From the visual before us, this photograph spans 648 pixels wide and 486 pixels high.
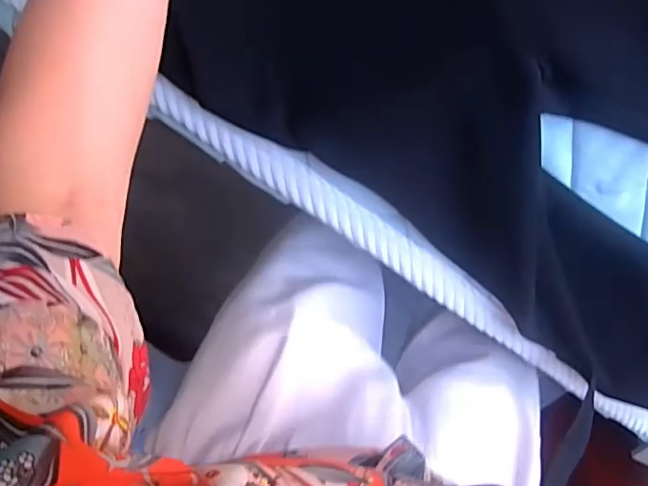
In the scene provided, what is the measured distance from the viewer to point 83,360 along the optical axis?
187 mm

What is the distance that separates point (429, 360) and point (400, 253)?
0.187 metres

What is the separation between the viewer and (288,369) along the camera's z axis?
1.512 feet

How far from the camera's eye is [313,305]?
53.0 centimetres

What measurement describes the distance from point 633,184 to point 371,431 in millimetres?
276

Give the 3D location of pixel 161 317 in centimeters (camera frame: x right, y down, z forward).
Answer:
(-36.0, 17.1, 127.4)

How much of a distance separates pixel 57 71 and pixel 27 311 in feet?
0.361

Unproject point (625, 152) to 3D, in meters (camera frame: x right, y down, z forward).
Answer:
(0.231, -0.063, 0.400)

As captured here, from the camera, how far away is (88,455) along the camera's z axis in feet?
0.497

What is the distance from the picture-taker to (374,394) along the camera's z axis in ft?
1.515

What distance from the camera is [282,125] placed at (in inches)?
16.10

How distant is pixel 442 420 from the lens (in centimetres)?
45.4

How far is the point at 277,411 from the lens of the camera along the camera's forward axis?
0.429 meters

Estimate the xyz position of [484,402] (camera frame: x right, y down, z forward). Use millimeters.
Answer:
(148, 143, 505)

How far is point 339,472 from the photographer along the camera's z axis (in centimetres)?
22.7
